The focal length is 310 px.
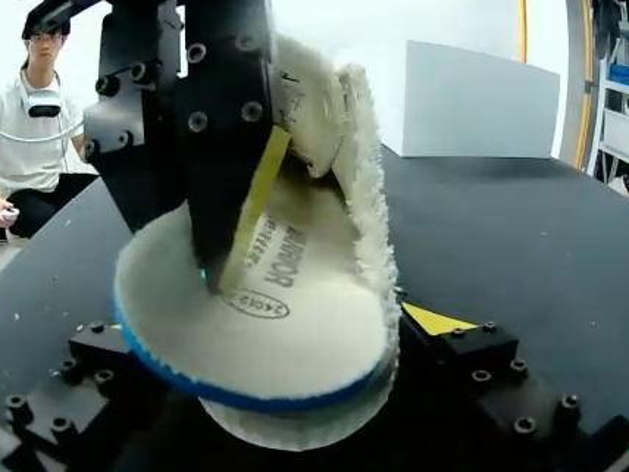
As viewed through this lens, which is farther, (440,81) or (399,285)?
(440,81)

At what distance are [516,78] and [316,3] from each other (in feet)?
3.650

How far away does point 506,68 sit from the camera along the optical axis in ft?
0.999

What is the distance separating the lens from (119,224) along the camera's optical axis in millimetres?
210

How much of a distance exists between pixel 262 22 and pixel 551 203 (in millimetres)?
313

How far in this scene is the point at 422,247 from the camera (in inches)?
7.40

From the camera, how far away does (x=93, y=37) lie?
3.077 ft

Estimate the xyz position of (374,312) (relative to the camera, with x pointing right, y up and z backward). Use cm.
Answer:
(1.6, -2.0, -7.8)

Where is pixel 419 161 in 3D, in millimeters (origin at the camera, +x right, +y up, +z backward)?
(126, 87, -346)

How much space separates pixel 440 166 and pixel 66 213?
0.397 metres

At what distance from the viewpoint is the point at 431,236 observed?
20.1cm

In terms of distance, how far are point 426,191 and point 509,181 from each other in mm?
119

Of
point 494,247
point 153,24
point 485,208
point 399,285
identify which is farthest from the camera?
point 485,208

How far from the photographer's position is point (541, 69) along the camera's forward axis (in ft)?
1.008

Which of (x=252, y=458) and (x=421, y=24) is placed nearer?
(x=252, y=458)

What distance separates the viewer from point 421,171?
1.026ft

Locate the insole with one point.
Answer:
[265, 291]

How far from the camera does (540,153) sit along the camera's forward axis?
1.248 feet
